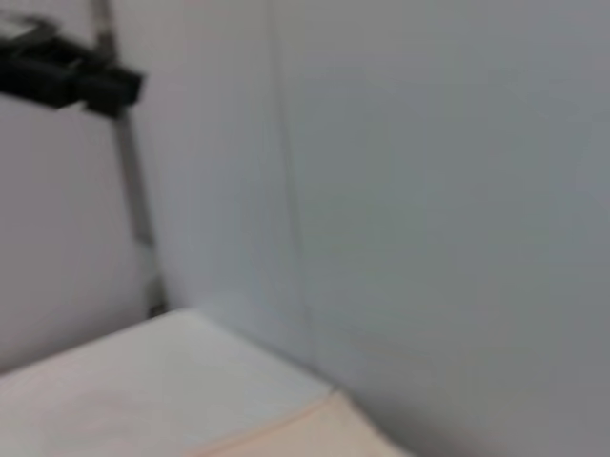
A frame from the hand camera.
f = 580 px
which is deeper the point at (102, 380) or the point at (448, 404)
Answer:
the point at (102, 380)
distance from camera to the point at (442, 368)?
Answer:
about 50.9 centimeters
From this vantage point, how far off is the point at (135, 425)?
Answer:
about 64.9 centimeters
